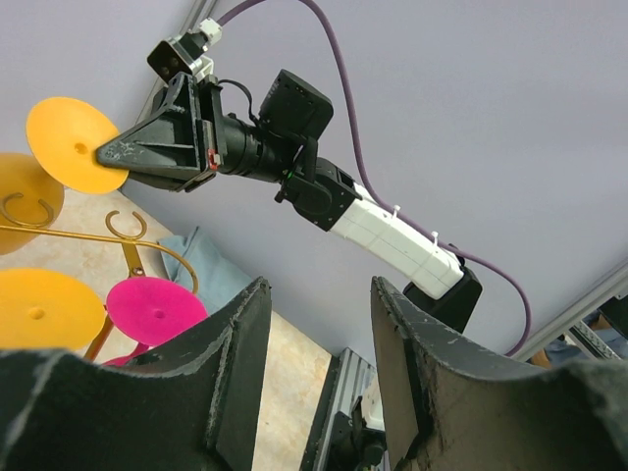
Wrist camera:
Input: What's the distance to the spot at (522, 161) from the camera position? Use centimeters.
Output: 74.8
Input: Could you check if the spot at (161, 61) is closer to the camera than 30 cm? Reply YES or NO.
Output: NO
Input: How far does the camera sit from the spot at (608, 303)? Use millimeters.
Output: 869
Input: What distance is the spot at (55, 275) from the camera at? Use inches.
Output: 10.2
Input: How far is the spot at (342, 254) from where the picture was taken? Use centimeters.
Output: 90.6
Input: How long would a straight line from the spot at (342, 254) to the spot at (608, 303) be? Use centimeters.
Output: 62.0
